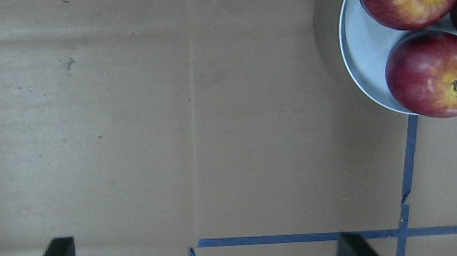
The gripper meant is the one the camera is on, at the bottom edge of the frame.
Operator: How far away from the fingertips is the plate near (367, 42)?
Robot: 33.4 centimeters.
